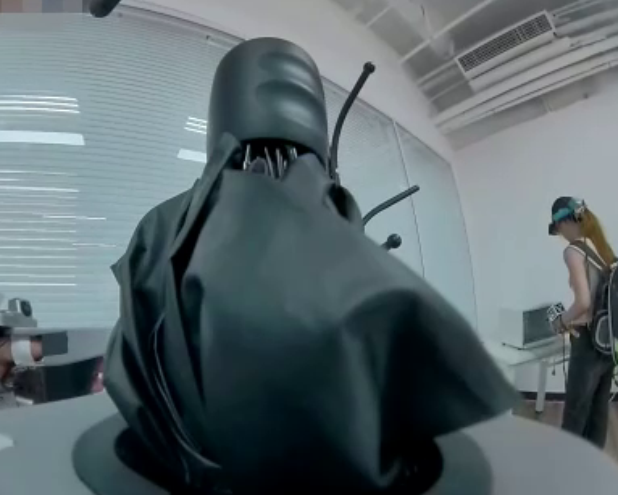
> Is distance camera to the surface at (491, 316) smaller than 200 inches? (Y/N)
Y
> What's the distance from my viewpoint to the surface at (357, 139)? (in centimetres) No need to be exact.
Roughly 129 centimetres
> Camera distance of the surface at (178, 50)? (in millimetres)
Roughly 733 millimetres
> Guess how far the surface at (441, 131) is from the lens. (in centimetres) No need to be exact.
Roughly 241 centimetres
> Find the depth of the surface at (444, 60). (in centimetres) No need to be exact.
Roughly 215 centimetres
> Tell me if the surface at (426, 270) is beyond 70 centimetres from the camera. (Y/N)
Y
